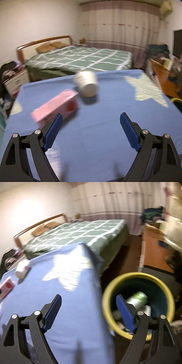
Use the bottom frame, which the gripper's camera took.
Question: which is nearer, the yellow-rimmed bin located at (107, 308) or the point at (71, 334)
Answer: The point at (71, 334).

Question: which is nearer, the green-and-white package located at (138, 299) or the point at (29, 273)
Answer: The green-and-white package located at (138, 299).

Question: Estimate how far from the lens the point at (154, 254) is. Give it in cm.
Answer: 55.0 cm.

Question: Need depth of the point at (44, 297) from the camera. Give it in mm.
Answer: 223 mm.

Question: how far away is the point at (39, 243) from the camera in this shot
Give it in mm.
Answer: 1514 mm.

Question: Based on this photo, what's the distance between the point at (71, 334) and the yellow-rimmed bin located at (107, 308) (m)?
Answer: 0.106 m.

